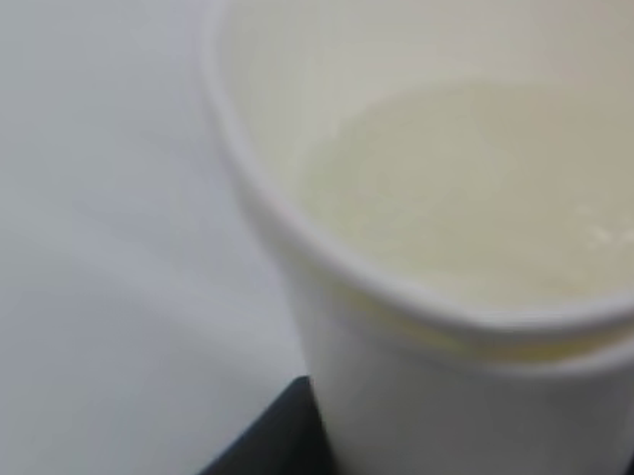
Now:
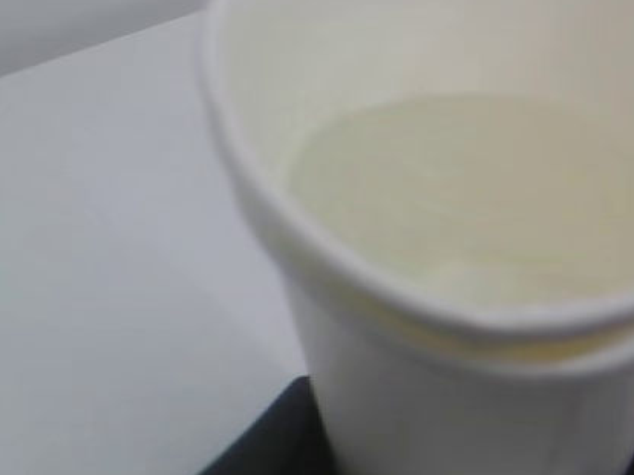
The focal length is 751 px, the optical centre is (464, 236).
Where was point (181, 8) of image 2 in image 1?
out of view
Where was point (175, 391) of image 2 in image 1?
out of view
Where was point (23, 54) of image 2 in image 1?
out of view
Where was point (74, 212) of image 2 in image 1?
out of view
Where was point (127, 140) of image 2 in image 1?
out of view
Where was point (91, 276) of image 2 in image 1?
out of view
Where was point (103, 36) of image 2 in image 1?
out of view
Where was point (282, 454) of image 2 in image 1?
on the gripper
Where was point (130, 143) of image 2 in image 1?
out of view
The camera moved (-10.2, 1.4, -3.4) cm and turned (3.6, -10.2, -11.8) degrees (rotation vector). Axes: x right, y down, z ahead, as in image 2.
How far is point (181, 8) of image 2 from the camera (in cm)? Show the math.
In image 1: out of view, so can't triangulate
Estimated depth ≈ 42.3 cm
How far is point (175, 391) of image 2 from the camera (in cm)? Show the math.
In image 1: out of view, so can't triangulate
Estimated depth ≈ 23.8 cm
